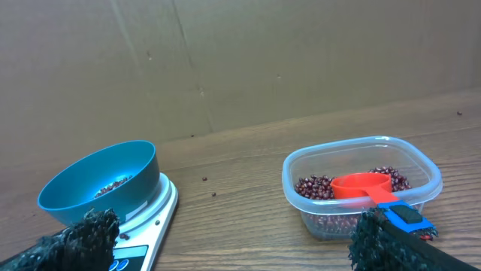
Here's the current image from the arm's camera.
Q1. Operator question: is the red scoop @ 351,189 to the gripper's left in this view? (yes/no)
A1. No

Q2. Nearer to the end effector: the blue bowl @ 128,159 or the white scale @ 144,226?
A2. white scale

Q3. From the tips of the fingers, how far forward along the approach axis is the red scoop @ 351,189? I need it in centimetres. Round it. Number only.
A3. 14

